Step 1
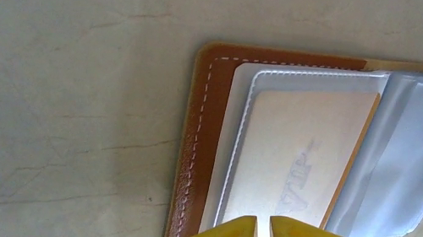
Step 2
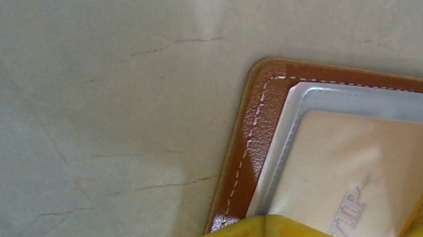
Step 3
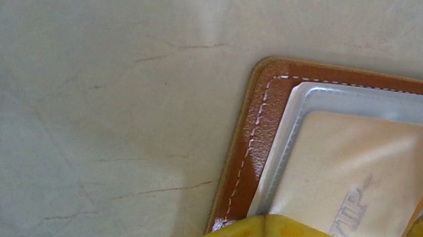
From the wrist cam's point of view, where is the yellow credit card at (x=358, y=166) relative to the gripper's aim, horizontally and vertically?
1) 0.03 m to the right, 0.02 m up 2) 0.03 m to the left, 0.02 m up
1
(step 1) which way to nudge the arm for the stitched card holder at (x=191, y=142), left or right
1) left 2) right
1
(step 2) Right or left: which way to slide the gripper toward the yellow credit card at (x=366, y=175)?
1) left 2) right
2
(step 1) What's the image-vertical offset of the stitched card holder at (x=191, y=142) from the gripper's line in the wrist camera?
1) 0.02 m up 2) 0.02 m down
1
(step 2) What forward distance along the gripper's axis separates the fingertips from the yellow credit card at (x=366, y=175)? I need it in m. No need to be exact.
0.01 m
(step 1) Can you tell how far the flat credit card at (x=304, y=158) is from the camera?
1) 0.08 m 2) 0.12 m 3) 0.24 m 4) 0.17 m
2
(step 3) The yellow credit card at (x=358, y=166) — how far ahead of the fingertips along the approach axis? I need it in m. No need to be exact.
0.01 m
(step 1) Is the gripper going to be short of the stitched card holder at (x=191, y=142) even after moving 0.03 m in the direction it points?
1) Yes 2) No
2
